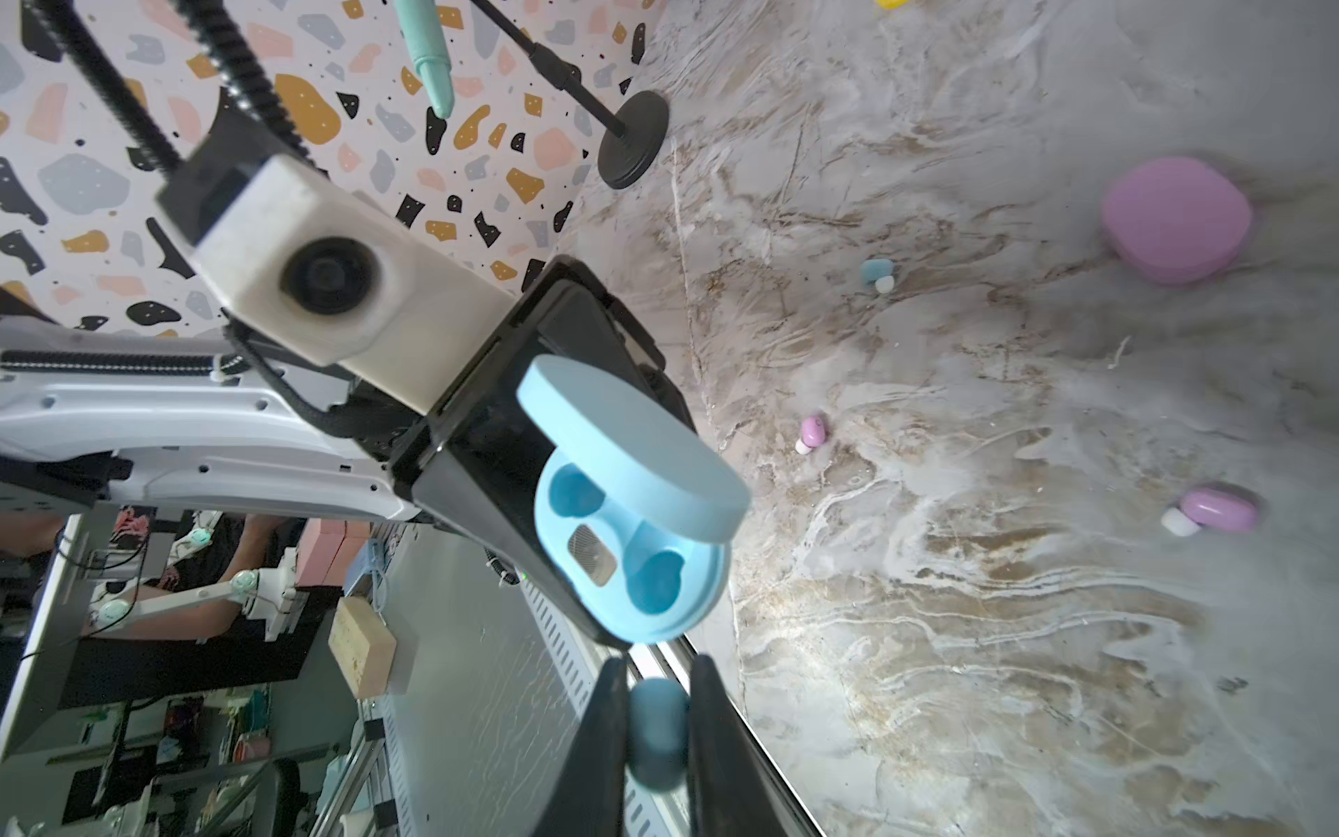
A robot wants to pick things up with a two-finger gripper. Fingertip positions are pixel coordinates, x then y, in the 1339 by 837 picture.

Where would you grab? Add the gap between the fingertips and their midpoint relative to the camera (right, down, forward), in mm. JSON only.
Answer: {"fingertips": [[858, 295], [910, 256]], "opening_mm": 40, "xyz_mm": [161, -93, 336]}

